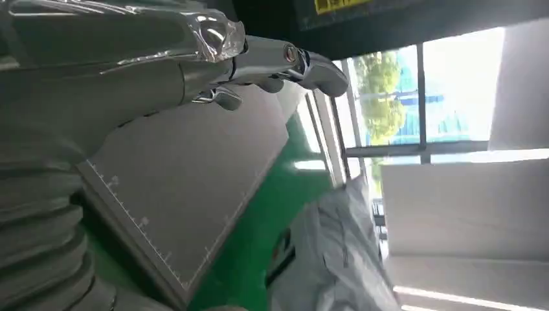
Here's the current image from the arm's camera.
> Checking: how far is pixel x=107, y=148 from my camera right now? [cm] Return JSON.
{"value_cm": 23.1}
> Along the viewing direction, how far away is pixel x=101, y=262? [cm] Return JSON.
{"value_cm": 23.3}
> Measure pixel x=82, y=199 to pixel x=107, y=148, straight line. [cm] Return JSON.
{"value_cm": 4.5}
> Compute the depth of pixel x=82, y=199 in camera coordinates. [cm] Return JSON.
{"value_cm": 21.3}
